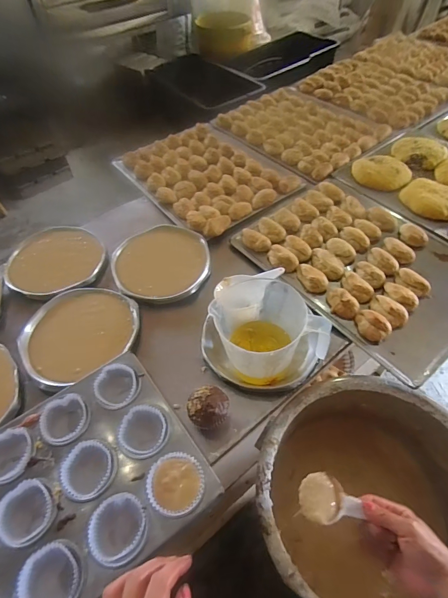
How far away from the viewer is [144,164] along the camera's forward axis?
3.184 ft

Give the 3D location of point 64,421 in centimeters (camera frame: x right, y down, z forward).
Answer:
(-23.8, 18.2, 52.7)

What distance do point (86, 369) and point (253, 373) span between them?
0.292 metres

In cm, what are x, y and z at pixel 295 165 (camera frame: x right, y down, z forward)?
(18.8, -35.2, 93.8)

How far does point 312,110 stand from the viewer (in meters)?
1.099

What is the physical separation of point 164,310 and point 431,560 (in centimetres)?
51.5

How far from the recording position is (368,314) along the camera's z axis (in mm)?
613

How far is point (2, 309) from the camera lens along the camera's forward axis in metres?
0.695

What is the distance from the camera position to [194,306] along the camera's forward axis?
67.7cm

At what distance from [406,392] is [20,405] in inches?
24.62

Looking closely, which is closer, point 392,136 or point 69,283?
point 69,283

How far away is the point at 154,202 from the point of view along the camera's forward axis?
0.883 metres

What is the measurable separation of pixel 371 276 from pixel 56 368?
592 mm

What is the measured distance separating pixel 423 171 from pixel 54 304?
0.907 m

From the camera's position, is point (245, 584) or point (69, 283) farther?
point (245, 584)

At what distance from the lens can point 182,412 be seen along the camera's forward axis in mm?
555

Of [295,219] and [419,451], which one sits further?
[295,219]

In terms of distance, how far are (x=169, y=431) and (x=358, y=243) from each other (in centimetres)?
52.1

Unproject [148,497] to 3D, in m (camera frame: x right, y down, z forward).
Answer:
(-0.092, 0.244, 0.437)

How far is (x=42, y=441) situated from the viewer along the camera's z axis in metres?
0.488

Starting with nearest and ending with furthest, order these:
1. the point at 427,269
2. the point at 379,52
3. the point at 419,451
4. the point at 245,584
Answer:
1. the point at 419,451
2. the point at 427,269
3. the point at 245,584
4. the point at 379,52

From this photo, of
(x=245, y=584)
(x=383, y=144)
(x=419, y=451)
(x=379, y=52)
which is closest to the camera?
(x=419, y=451)

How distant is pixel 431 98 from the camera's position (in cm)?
112.4
